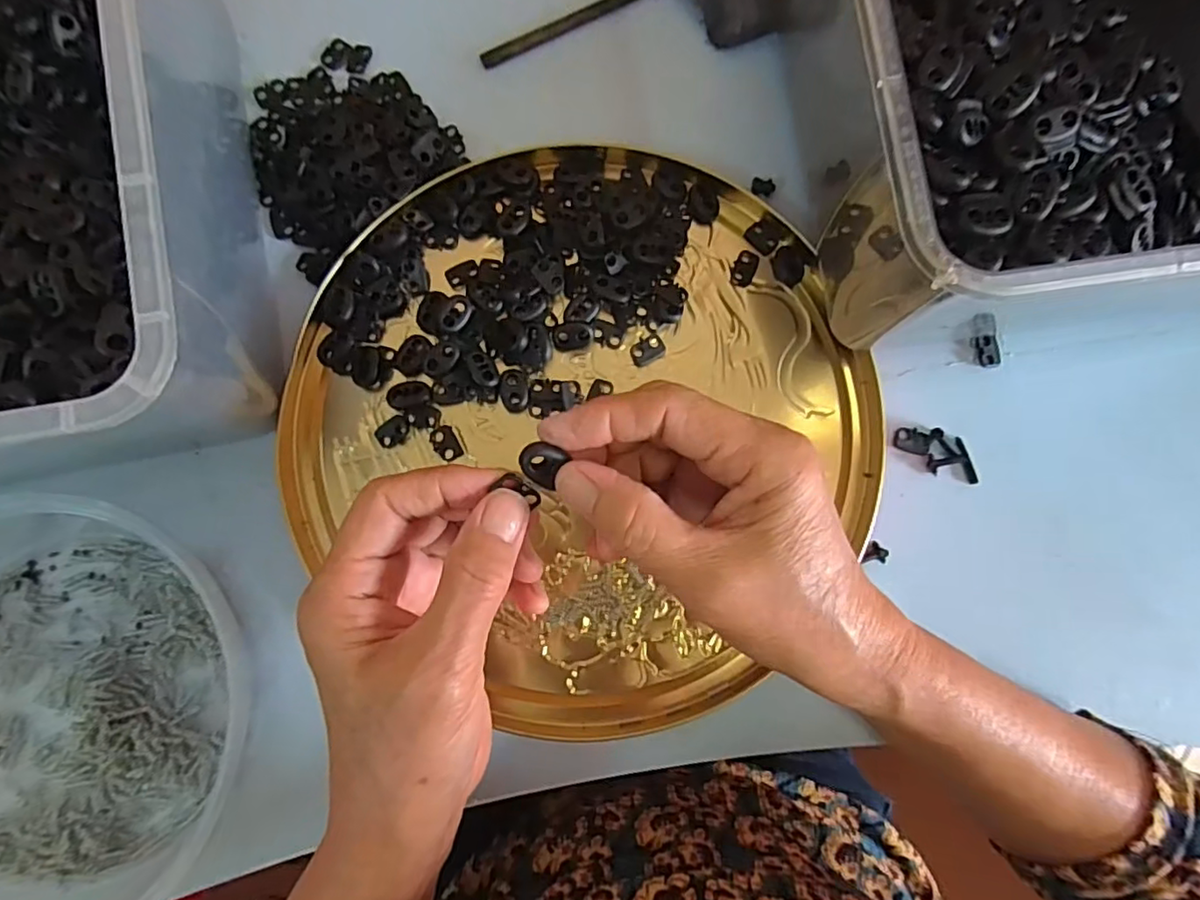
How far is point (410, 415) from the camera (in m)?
0.304
